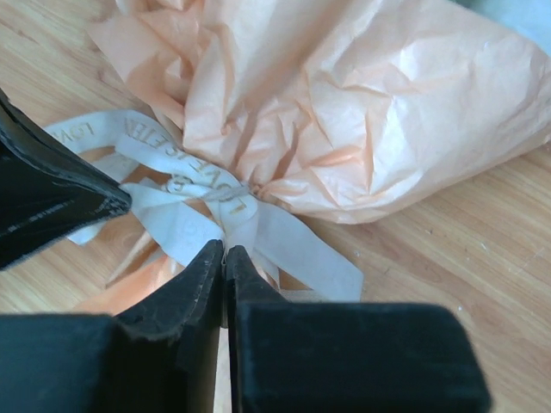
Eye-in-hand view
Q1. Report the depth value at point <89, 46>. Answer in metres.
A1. 0.255

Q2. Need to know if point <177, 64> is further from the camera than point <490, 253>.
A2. No

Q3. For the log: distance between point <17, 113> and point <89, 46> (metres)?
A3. 0.140

